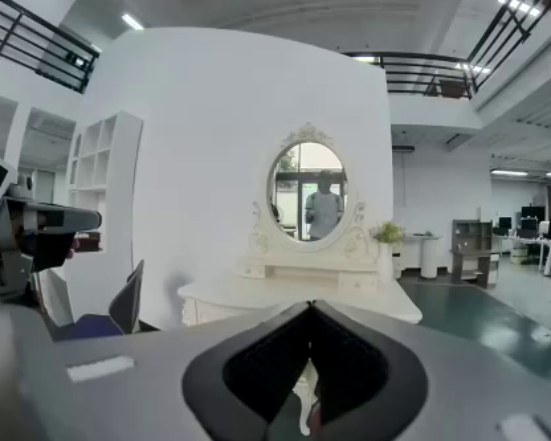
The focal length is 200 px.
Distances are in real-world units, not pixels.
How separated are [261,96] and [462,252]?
4.683 meters

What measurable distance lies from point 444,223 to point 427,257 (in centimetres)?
82.3

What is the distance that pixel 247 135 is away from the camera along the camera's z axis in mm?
1346

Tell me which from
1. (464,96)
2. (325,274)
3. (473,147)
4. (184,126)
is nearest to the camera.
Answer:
(325,274)

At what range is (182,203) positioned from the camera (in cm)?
157.9

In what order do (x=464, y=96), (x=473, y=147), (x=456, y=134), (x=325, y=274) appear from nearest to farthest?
(x=325, y=274) → (x=464, y=96) → (x=456, y=134) → (x=473, y=147)

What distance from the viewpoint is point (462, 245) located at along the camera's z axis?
3089 mm

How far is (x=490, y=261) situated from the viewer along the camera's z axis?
8.954 feet

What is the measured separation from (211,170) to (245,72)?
0.814 metres

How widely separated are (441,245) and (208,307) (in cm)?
439.9

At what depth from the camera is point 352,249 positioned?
1122 millimetres

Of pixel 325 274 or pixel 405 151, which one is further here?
pixel 405 151

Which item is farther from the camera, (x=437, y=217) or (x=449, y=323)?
(x=437, y=217)

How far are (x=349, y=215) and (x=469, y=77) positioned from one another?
3.838 meters

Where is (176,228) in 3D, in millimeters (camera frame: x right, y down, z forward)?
(-808, 71, 1612)

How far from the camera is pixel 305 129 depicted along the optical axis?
118.5 cm

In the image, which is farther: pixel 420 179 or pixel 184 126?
pixel 420 179

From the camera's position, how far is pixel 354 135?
1108 millimetres

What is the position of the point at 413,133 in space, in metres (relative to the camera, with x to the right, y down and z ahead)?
(2.340, -1.507, 2.723)

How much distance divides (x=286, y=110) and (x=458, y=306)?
10.710ft

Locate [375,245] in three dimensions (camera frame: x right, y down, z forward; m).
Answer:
(0.591, 0.159, 1.096)

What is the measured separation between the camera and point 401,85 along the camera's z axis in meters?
2.511

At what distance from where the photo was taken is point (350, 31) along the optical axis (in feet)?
9.252
